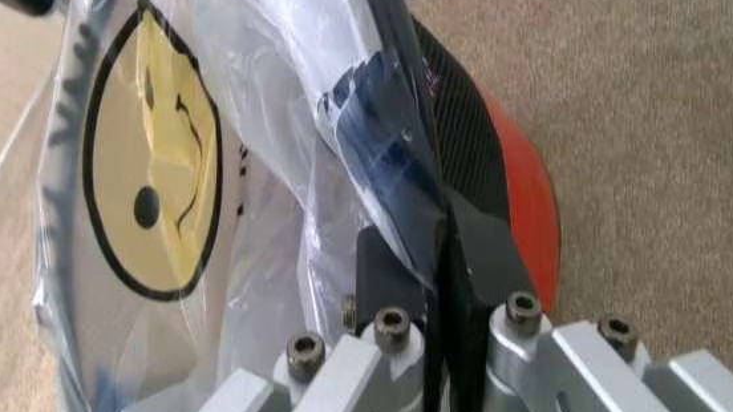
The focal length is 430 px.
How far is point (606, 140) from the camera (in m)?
0.408
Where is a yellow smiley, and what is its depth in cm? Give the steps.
Pixel: (150, 172)
Edges: (84, 150), (221, 150)
Span in pixels = 221 − 84 = 137 px
True span ≈ 6.4 cm
Distance from the camera = focal length × true span / span in pixels = 430 × 6.4 / 137 = 20.1 cm
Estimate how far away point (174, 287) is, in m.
0.215
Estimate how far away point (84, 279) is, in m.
0.200
